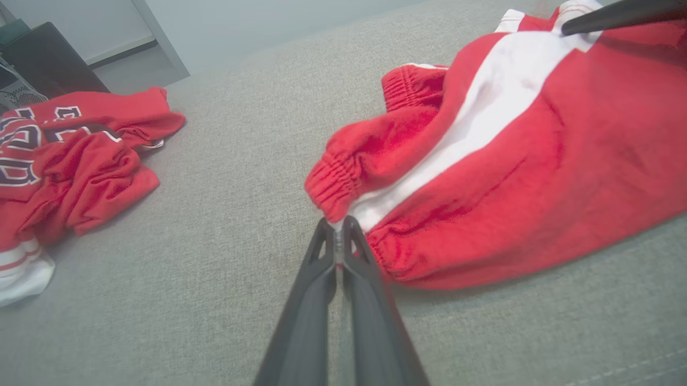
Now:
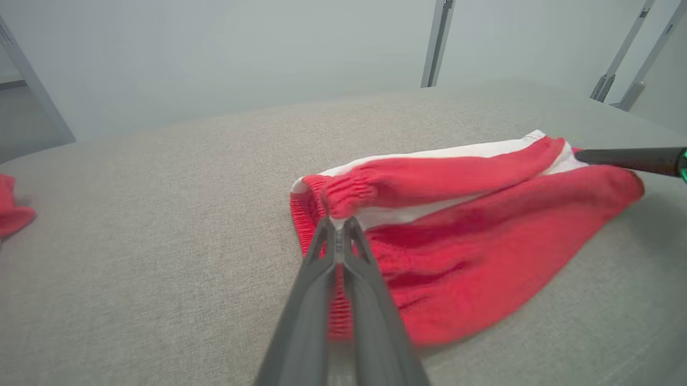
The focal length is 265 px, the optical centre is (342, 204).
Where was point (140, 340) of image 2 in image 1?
[293, 205]
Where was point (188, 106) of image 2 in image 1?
[285, 38]
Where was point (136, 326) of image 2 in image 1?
[287, 194]
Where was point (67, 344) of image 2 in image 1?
[232, 208]
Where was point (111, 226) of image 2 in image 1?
[250, 122]
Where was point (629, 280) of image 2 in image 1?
out of view
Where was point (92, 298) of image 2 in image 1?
[246, 175]
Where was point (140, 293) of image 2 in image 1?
[286, 170]
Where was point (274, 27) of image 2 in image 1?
out of view
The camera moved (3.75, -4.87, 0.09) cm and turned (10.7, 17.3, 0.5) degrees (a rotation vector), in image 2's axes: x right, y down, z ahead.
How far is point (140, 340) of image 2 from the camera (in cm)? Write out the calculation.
In image 1: (293, 205)
Lens distortion: too large to triangulate
Depth by eye: about 15.1 cm
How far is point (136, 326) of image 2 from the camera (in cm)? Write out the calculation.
In image 1: (287, 194)
Lens distortion: too large to triangulate
Depth by eye: about 15.6 cm
